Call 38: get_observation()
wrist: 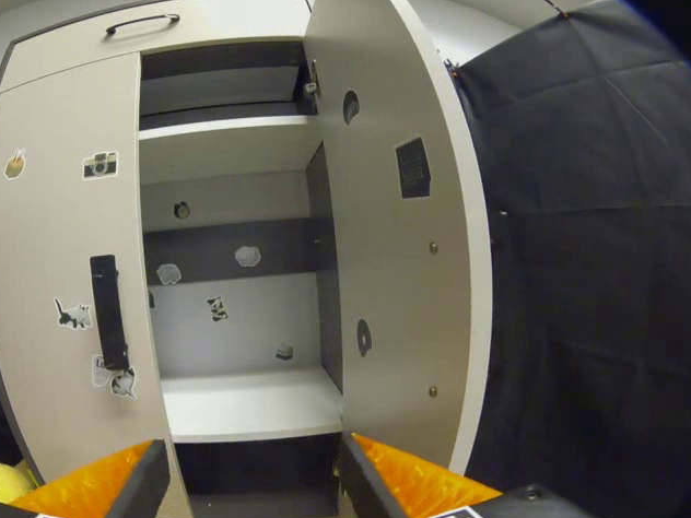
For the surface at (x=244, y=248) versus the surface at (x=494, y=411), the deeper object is the surface at (x=494, y=411).
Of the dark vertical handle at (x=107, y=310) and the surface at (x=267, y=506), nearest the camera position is the dark vertical handle at (x=107, y=310).
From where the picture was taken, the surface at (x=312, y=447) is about 23.8 in away.
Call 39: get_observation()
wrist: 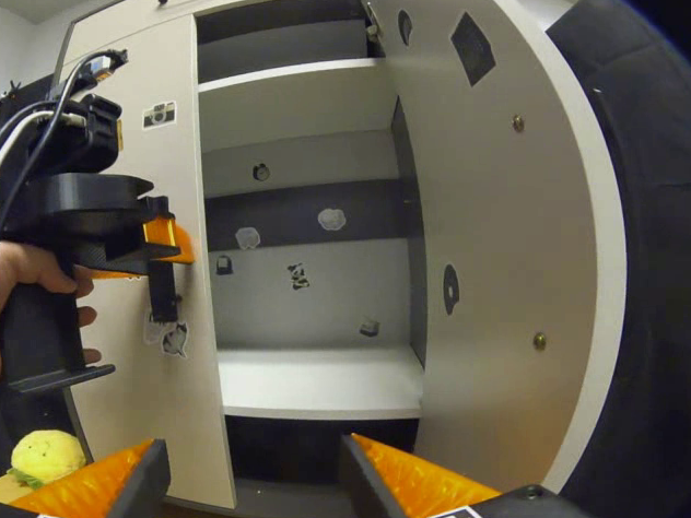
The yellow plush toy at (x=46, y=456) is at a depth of 15.5 in.
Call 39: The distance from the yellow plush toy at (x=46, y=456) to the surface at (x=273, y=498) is 19.5 in.
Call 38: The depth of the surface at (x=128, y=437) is 13.1 in.
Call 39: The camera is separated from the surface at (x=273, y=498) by 15.2 in.
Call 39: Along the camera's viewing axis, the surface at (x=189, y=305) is 13.7 in out.
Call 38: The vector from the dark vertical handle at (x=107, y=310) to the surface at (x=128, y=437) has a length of 8.2 in.
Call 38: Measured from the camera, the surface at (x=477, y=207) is 6.6 in away.
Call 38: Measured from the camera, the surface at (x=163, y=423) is 13.6 in away.
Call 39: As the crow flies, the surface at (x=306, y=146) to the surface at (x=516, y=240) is 20.5 in.
